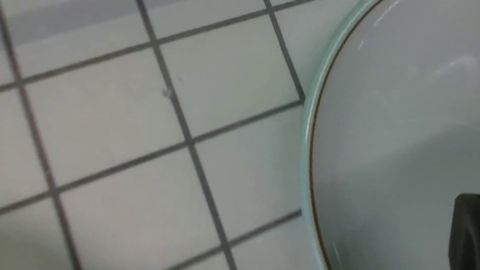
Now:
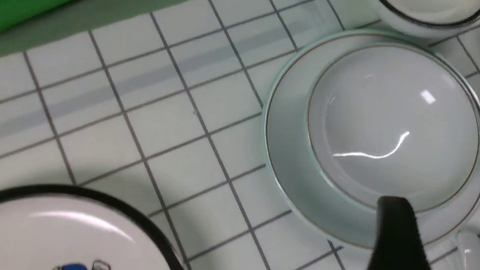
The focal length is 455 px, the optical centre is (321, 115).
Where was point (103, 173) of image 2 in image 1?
out of view
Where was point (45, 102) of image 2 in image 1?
out of view
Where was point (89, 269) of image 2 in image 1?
out of view
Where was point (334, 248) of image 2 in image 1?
out of view
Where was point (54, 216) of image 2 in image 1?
out of view
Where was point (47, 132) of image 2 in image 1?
out of view
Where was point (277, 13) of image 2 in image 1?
out of view
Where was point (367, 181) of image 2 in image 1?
out of view
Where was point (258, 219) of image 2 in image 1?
out of view
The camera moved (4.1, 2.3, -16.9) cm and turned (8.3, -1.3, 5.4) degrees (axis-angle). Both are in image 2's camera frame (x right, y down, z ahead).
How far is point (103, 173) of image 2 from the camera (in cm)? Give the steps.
In image 1: out of view, so can't triangulate
Depth by eye ≈ 31.3 cm
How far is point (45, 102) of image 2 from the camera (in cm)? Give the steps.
In image 1: out of view, so can't triangulate
Depth by eye ≈ 31.9 cm
